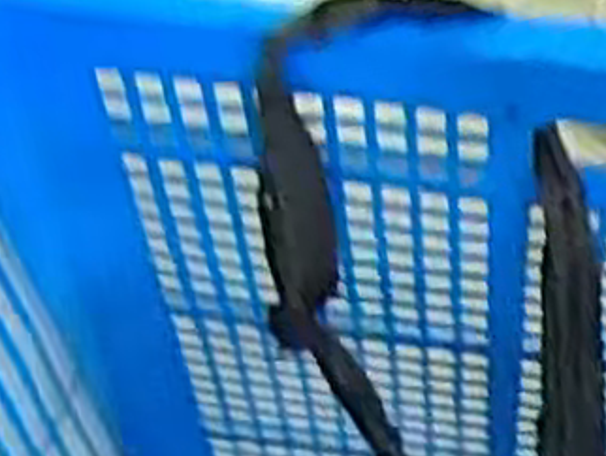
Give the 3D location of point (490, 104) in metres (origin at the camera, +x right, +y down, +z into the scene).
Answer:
(0.078, -0.051, 0.596)

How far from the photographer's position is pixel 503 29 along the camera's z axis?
1.864ft

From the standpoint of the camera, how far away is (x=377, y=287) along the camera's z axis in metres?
0.729

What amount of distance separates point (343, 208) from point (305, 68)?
105 mm

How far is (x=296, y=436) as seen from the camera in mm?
929

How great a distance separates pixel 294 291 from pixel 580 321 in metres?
0.144

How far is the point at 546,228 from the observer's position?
66.0 centimetres

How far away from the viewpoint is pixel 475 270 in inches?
27.81

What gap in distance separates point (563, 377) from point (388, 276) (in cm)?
11.7

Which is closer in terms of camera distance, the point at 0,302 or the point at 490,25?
the point at 490,25

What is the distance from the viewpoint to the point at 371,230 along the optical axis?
0.692 metres

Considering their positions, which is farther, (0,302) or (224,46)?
(0,302)

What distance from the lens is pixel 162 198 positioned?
0.714m

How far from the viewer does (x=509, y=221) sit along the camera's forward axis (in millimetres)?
666

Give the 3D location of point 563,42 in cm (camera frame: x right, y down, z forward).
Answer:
(10.4, -7.4, 56.9)

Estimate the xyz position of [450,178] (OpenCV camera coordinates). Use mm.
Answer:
(66, -22, 645)

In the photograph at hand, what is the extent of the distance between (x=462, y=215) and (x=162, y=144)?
5.62 inches

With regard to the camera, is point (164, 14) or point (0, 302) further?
point (0, 302)

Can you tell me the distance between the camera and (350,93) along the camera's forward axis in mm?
605

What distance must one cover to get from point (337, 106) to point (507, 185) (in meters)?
0.087

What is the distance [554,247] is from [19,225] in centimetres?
25.2
